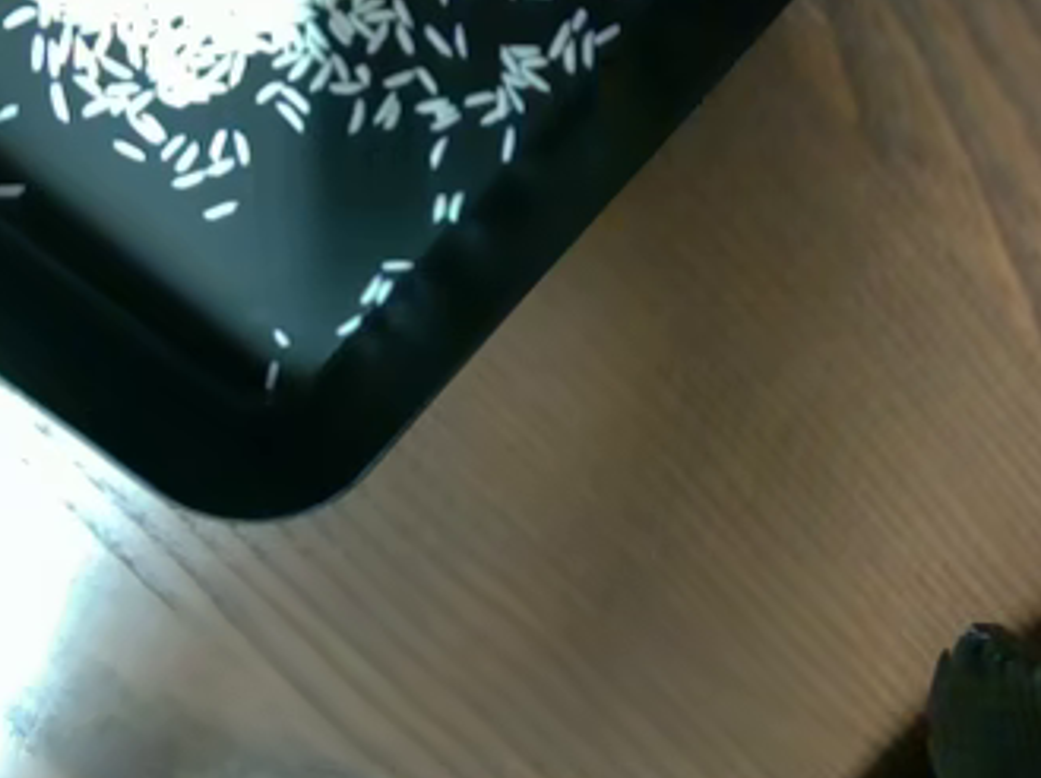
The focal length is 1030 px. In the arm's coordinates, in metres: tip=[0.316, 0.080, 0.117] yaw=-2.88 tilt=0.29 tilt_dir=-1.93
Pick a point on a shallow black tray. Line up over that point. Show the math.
Shallow black tray: pixel (292, 447)
Where the gripper would land: (355, 373)
Error right in the picture ≈ -0.012 m
Error up in the picture ≈ -0.013 m
Picture right, in the arm's axes = (cos(yaw), sin(yaw)) = (cos(-2.88), sin(-2.88)) = (-0.966, -0.259)
Picture up, in the arm's axes = (-sin(yaw), cos(yaw)) = (0.259, -0.966)
Move = error right · picture right + error up · picture up = -0.012 · (-0.966, -0.259) + (-0.013) · (0.259, -0.966) = (0.008, 0.016) m
Goal = tip + move = (0.316, 0.080) + (0.008, 0.016) = (0.324, 0.096) m
Length of the move = √(0.008² + 0.016²) = 0.018 m
Lined up already (within 0.02 m)? 0.018 < 0.02, so yes
